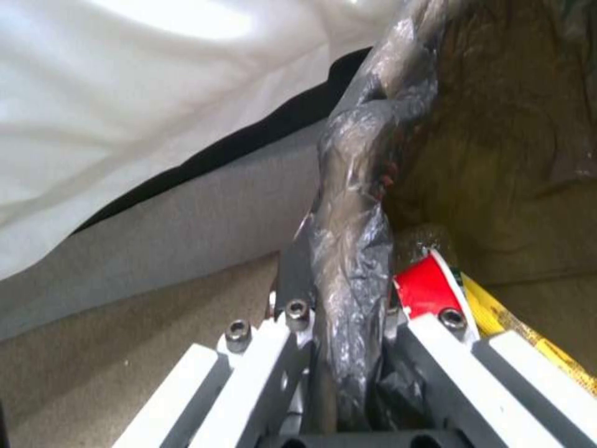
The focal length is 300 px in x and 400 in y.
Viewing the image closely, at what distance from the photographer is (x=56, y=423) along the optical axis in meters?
0.341

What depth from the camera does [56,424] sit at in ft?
1.118

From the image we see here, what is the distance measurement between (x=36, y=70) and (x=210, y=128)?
11.9 centimetres

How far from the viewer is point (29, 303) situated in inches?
13.98

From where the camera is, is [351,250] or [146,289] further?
[146,289]

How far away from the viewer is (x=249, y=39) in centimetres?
21.7

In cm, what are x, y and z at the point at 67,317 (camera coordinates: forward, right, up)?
(39.2, -30.1, -8.8)

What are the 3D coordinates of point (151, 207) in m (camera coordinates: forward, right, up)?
(0.339, -0.164, 0.016)

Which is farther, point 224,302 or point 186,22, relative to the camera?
point 224,302

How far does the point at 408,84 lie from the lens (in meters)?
0.130

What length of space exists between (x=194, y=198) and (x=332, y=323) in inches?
11.40

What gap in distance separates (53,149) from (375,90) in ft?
0.649

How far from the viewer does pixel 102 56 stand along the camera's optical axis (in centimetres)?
17.2

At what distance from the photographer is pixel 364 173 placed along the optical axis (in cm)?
11.3

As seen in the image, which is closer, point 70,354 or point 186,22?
point 186,22

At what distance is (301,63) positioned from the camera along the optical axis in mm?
273

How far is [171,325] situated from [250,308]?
105mm

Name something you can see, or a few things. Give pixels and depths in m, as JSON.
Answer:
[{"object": "sheet", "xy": [124, 93], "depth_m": 0.191}]
